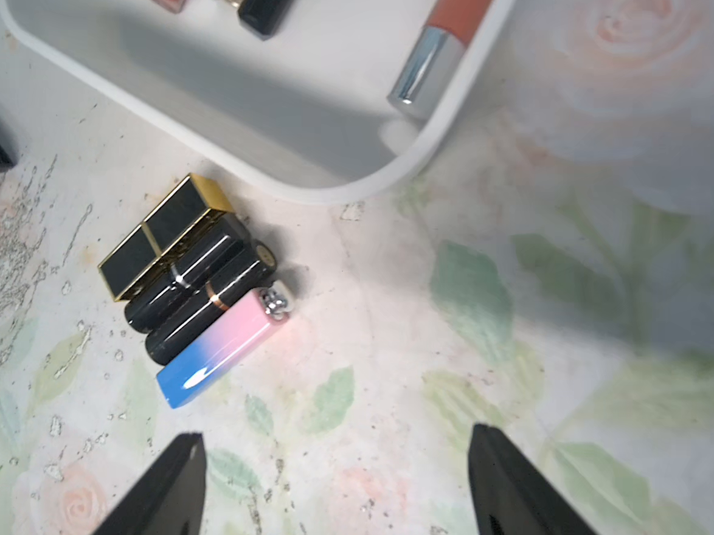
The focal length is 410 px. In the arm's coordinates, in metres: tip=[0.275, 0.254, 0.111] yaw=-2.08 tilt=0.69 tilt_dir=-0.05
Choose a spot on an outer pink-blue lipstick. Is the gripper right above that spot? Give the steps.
Outer pink-blue lipstick: at (221, 349)
Where the gripper would land: (404, 362)
Offset right in the picture ~ -0.084 m
Offset up in the picture ~ 0.003 m
Picture right, in the arm's axes = (cos(yaw), sin(yaw)) = (cos(-2.08), sin(-2.08)) = (-0.487, -0.873)
Picture up, in the arm's axes = (-sin(yaw), cos(yaw)) = (0.873, -0.487)
Move = offset right * picture right + offset up * picture up = -0.084 * (-0.487, -0.873) + 0.003 * (0.873, -0.487) = (0.044, 0.072) m
New position = tip + move = (0.275, 0.254) + (0.044, 0.072) = (0.319, 0.326) m
Length of the move = sqrt(0.044**2 + 0.072**2) = 0.084 m
Lined up (within 0.02 m)? 0.084 >= 0.02, so no
